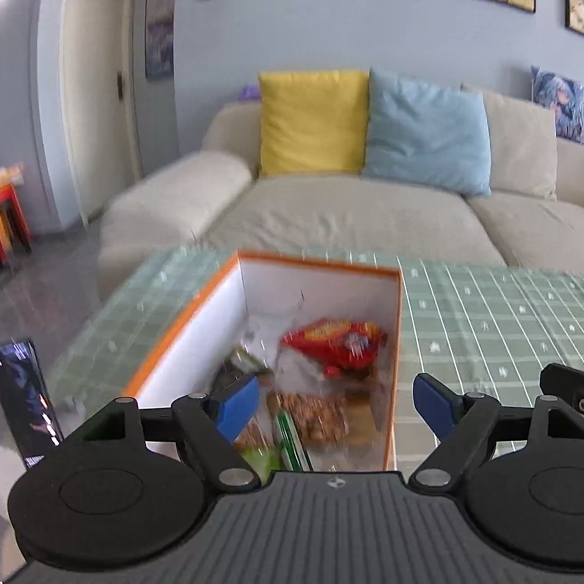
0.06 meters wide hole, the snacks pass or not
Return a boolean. False
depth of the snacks 0.354 meters
